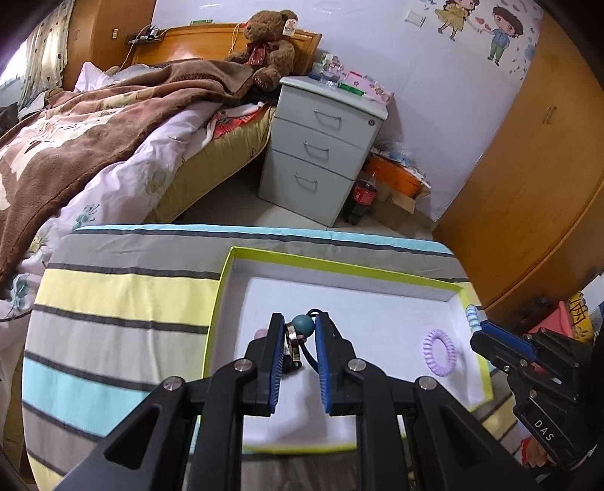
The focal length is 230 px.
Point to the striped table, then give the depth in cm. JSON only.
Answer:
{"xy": [113, 302], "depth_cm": 15.0}

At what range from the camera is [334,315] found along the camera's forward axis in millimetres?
208

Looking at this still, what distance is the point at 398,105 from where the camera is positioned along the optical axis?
0.994 metres

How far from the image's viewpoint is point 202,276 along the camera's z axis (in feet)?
0.645

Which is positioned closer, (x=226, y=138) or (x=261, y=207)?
(x=226, y=138)

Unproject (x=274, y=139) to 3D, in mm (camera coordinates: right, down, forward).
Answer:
(-111, -429, 871)

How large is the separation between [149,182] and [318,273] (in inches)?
15.61

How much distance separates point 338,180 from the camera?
0.919 metres

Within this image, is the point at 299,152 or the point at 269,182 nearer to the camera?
the point at 299,152

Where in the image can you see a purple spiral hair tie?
(439, 352)

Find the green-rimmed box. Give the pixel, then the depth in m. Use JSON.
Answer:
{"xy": [340, 264], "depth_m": 0.210}

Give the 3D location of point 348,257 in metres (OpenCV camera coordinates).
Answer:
(0.053, 0.013, 0.264)

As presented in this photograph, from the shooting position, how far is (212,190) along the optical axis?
40.57 inches

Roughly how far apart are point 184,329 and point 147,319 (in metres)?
0.034

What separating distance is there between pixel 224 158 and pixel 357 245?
0.591 meters

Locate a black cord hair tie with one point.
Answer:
(303,326)

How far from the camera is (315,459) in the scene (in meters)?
0.117

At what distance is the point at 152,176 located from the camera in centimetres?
39.3

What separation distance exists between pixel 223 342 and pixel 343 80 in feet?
3.654

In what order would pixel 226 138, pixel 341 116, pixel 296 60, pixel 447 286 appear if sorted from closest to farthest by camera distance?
pixel 447 286
pixel 226 138
pixel 341 116
pixel 296 60

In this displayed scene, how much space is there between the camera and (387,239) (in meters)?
0.310
